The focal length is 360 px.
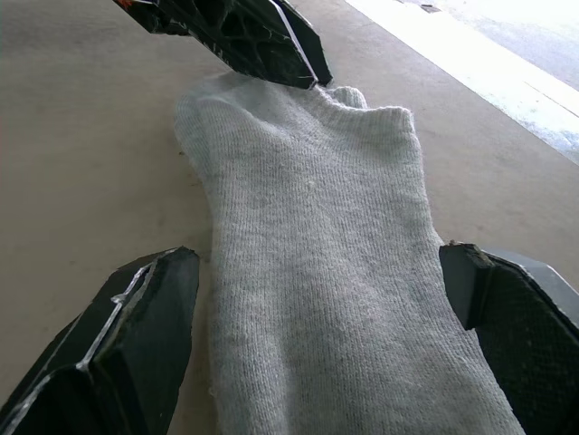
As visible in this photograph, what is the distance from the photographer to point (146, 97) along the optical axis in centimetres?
17.4

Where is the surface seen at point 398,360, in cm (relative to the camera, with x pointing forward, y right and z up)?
(9.7, 3.0, -4.0)

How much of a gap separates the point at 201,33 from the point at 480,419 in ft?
0.56

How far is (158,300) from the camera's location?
0.07 m

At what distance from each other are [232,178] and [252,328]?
0.196 ft

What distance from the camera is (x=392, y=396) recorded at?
91 mm

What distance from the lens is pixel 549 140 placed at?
17.2 cm

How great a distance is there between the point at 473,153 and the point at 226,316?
0.13 meters

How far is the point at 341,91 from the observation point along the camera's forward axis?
176 millimetres

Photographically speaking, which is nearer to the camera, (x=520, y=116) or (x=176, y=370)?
(x=176, y=370)

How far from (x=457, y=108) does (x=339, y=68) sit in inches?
2.63

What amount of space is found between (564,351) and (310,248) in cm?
7.0

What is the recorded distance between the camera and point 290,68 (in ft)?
0.52

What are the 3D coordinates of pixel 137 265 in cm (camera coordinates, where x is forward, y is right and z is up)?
(8.0, -3.5, -1.1)

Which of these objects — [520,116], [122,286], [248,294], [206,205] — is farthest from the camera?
[520,116]

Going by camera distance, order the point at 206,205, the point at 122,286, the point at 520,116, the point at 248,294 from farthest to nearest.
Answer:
the point at 520,116, the point at 206,205, the point at 248,294, the point at 122,286

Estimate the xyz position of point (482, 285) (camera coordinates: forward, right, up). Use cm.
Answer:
(8.0, 4.4, -1.6)

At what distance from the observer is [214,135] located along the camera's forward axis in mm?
146

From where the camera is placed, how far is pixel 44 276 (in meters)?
0.11

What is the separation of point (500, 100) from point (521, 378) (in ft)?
0.55

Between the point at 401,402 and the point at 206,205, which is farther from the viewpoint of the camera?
the point at 206,205

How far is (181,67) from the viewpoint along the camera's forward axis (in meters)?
0.19

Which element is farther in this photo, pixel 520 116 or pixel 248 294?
pixel 520 116
